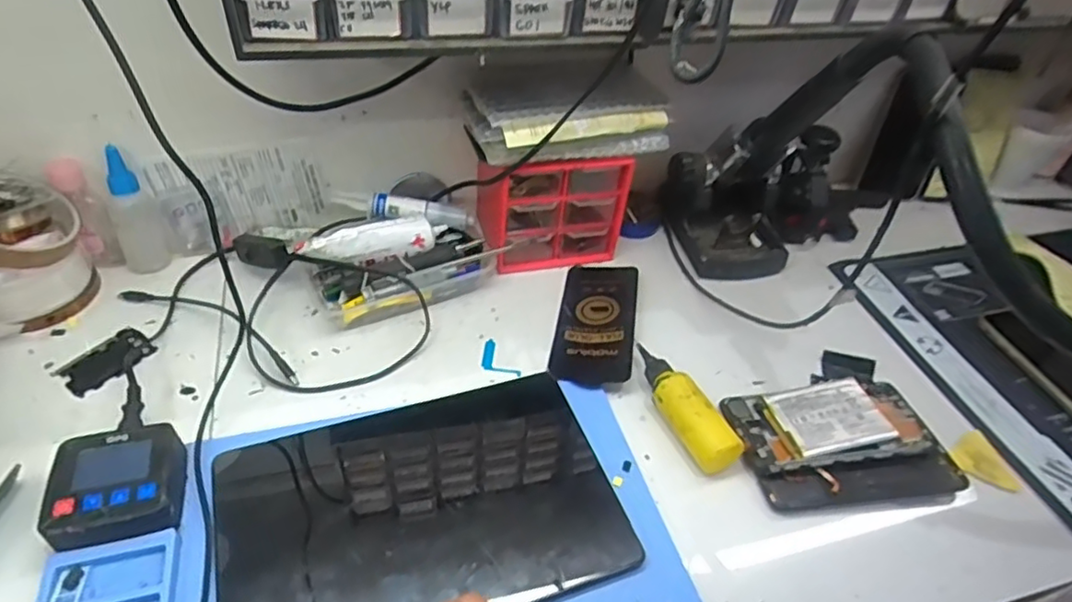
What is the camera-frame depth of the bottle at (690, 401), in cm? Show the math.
Edges: (636, 344), (730, 466)
Physical span across the line of sight ≈ 12.3 cm
Span in pixels = sqrt((730 - 636)^2 + (466 - 344)^2) = 154 px
Focal length ≈ 630 px
Distance from the camera = focal length * physical span / span in pixels = 630 * 12.3 / 154 = 50.3 cm
